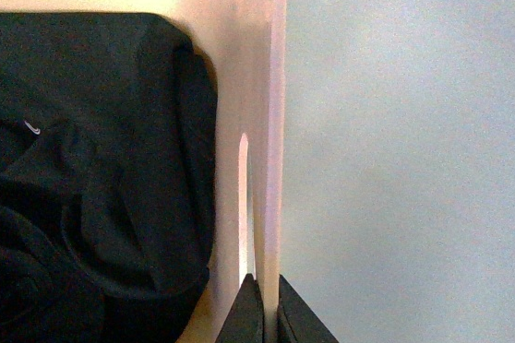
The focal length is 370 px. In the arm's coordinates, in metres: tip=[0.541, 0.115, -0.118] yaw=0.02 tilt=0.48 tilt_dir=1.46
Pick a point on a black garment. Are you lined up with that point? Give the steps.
Black garment: pixel (71, 195)
Where the gripper would land: (214, 215)
Offset right in the picture ≈ -0.095 m
Offset up in the picture ≈ 0.018 m
Picture right, in the arm's axes = (cos(yaw), sin(yaw)) = (cos(0.02), sin(0.02)) = (1.000, 0.020)
Picture up, in the arm's axes = (-sin(yaw), cos(yaw)) = (-0.020, 1.000)
Move = offset right × picture right + offset up × picture up = -0.095 × (1.000, 0.020) + 0.018 × (-0.020, 1.000) = (-0.095, 0.016) m
New position = tip + move = (0.541, 0.115) + (-0.095, 0.016) = (0.446, 0.131) m
Length of the move = √((-0.095)² + 0.016²) = 0.096 m
Lined up (within 0.02 m)? 0.096 ≥ 0.02, so no
